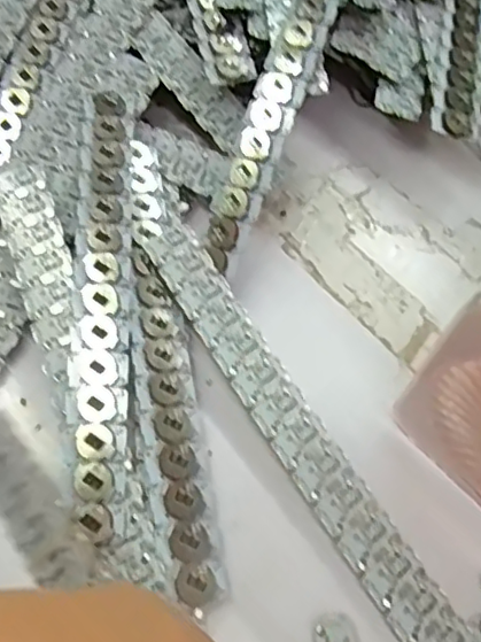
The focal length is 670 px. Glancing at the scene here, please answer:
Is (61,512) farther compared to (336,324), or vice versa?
(336,324)

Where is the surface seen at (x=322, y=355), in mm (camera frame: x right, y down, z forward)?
(44, 18, 365)

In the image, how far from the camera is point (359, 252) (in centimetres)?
40.6

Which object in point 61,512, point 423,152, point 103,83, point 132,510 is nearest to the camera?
point 61,512

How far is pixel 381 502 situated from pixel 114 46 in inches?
12.12

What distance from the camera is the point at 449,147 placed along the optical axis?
437 millimetres

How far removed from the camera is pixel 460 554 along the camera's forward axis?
330 millimetres

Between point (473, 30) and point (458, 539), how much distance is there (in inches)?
12.53

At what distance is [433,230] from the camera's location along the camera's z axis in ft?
1.363

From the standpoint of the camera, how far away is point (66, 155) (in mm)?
387

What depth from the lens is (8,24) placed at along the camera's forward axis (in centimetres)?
40.8

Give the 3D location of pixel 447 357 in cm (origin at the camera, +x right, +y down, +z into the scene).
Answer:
(8.5, 1.5, 27.8)

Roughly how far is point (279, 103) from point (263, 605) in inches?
10.24

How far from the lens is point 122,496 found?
12.63 inches

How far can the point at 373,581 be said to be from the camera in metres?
0.315

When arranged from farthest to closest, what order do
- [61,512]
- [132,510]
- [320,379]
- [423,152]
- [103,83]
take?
[423,152]
[103,83]
[320,379]
[132,510]
[61,512]

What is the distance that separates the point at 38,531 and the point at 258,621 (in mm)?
111

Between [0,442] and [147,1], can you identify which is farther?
[147,1]

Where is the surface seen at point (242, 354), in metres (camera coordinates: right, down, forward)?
(0.001, 0.017, 0.352)

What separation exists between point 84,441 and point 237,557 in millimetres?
90

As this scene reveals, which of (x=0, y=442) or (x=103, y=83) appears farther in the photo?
(x=103, y=83)

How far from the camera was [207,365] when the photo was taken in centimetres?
36.4

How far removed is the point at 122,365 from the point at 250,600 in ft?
0.410
